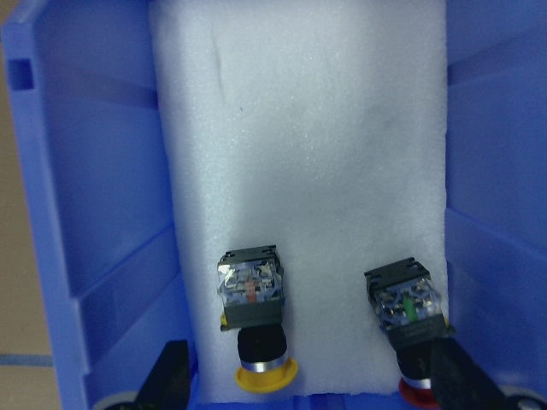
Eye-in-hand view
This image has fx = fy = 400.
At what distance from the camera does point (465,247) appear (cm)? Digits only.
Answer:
21.8
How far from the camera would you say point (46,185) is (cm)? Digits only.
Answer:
14.6
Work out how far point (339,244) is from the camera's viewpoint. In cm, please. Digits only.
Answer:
24.3
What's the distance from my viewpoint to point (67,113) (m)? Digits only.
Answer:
0.157
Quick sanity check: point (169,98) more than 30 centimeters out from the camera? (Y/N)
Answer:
N
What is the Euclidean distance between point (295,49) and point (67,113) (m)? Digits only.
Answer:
0.125
